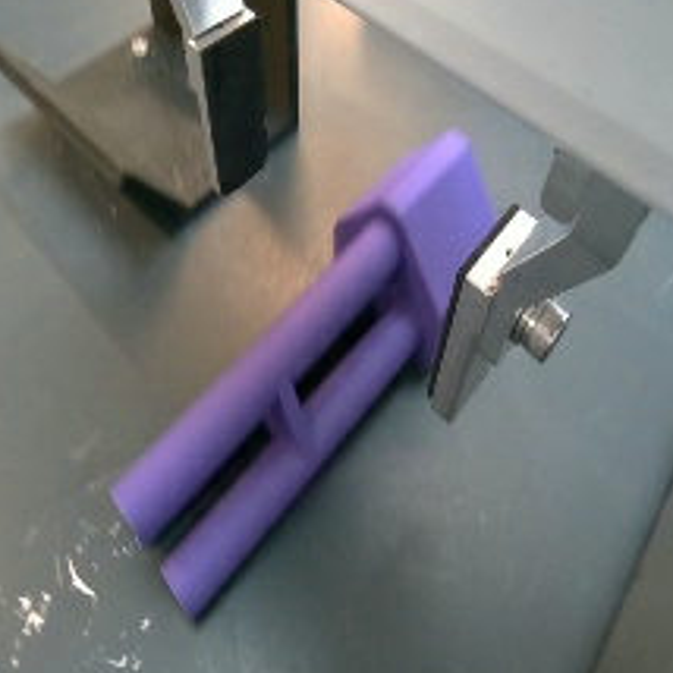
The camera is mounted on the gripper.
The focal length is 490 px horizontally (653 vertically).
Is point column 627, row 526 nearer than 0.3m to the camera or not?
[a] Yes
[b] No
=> [a]
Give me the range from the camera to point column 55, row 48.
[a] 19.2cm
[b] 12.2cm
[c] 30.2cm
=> [c]
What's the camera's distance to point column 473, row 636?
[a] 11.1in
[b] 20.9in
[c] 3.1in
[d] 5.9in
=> [d]
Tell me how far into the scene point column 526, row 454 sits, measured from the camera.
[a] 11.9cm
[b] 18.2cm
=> [b]
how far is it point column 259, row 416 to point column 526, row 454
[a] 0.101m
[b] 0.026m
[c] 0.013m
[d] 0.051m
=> [a]
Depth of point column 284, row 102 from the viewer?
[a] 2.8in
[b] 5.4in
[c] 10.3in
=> [c]
